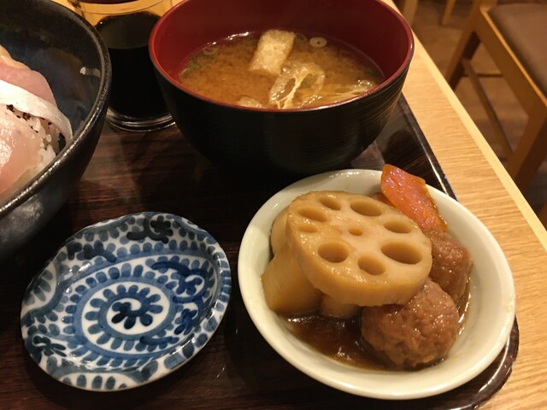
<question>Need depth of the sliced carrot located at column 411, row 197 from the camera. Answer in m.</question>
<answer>0.366m</answer>
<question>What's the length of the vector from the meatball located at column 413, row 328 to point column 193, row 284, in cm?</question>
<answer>10.9cm</answer>
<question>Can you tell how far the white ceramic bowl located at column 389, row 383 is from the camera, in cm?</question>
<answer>30.7cm</answer>
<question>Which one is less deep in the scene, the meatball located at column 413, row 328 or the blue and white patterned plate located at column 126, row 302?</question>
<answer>The meatball</answer>
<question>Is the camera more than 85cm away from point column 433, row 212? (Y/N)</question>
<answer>N</answer>
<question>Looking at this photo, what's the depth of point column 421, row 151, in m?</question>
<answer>0.427m</answer>
